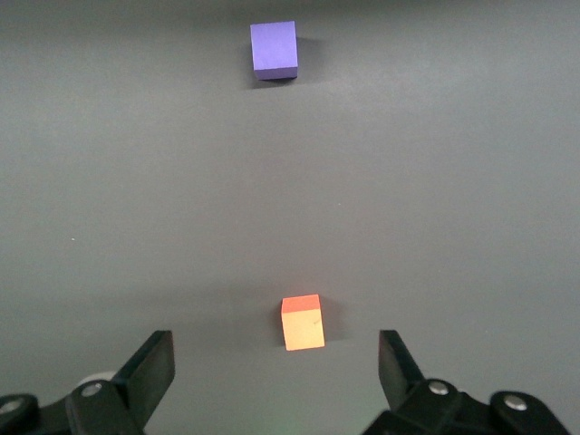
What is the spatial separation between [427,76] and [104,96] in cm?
50.6

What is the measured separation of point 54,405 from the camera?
4.17 inches

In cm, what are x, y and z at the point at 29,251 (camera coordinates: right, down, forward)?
(-44.6, 5.5, 58.9)

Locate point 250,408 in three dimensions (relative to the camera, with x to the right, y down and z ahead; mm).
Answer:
(-75, 342, 630)

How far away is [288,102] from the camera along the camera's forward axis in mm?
548

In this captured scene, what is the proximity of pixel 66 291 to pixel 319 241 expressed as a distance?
443mm

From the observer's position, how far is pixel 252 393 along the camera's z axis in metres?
0.625

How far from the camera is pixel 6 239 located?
0.587m

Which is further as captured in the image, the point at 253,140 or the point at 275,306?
the point at 275,306

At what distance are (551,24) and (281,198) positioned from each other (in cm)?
48.7

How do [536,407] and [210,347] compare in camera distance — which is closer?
[536,407]

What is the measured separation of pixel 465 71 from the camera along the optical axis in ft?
1.765

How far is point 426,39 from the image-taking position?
0.532 m

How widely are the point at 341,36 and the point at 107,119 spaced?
389mm

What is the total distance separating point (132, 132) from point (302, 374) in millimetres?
499

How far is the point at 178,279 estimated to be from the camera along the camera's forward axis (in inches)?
23.36

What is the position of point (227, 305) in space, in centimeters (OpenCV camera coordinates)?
(-11.0, 14.9, 59.9)

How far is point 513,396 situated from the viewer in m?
0.102

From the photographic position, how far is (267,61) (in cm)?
48.6

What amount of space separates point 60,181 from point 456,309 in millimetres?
696
